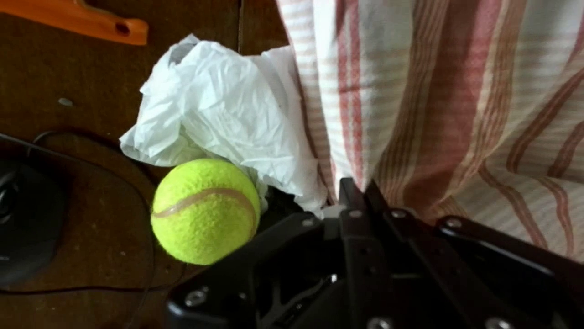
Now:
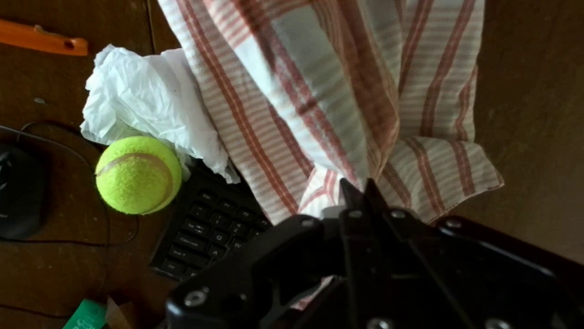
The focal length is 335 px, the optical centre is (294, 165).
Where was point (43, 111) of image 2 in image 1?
[67, 116]
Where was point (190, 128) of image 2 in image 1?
[297, 158]
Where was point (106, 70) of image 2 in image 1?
[189, 73]
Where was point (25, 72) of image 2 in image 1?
[47, 61]
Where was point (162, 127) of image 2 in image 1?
[253, 154]
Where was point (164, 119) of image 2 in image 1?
[264, 146]
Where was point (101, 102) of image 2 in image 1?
[169, 115]
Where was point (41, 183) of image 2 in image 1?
[60, 213]
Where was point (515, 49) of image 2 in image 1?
out of view
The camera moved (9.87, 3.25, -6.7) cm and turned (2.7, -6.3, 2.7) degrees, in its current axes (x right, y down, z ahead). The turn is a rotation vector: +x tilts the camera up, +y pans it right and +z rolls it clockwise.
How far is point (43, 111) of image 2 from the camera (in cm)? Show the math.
Same point in image 1: (67, 116)
Lens distortion: small
With the camera's turn undone = (67, 116) rotated by (-2.7, 6.3, -2.7) degrees = (117, 144)
Disparity in x = 117 - 43 = 74 px
Pixels from centre = 117 - 294 = -177 px
Depth = (focal length * move right - pixels from centre * move ahead) / disparity = (335 * 9.87 - (-177) * (-6.7)) / 74 = (3306.45 - 1185.9) / 74 = 2120.55 / 74 = 28.7 cm
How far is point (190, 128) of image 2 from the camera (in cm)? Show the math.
Same point in image 1: (297, 158)
Lens distortion: small
With the camera's turn undone = (297, 158) rotated by (-2.7, 6.3, -2.7) degrees = (334, 173)
Disparity in x = 334 - 190 = 144 px
Pixels from centre = 334 - 294 = 40 px
Depth = (focal length * move right - pixels from centre * move ahead) / disparity = (335 * 9.87 - 40 * (-6.7)) / 144 = (3306.45 - (-268)) / 144 = 3574.45 / 144 = 24.8 cm
